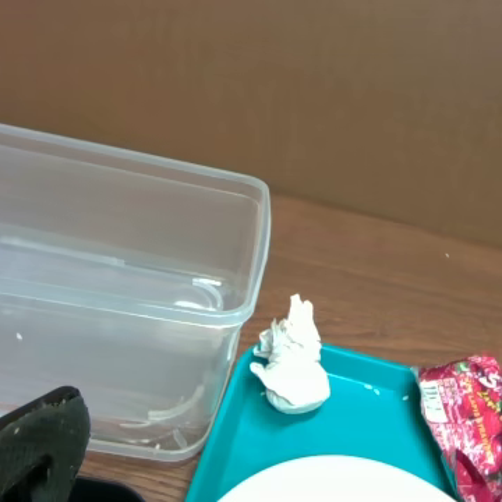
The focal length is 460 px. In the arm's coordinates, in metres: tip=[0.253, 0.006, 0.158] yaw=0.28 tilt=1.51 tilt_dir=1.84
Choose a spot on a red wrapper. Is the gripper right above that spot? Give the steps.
Red wrapper: pixel (469, 410)
Spot straight below the gripper: below the picture
Error right in the picture ≈ 0.152 m
Error up in the picture ≈ 0.154 m
Picture right, in the arm's axes = (cos(yaw), sin(yaw)) = (cos(0.28), sin(0.28)) = (0.961, 0.276)
Picture up, in the arm's axes = (-sin(yaw), cos(yaw)) = (-0.276, 0.961)
Move = error right × picture right + error up × picture up = 0.152 × (0.961, 0.276) + 0.154 × (-0.276, 0.961) = (0.104, 0.190) m
Goal = tip + move = (0.253, 0.006) + (0.104, 0.190) = (0.357, 0.196) m
Length of the move = √(0.104² + 0.190²) = 0.217 m
Lined up (within 0.02 m)? 0.217 ≥ 0.02, so no
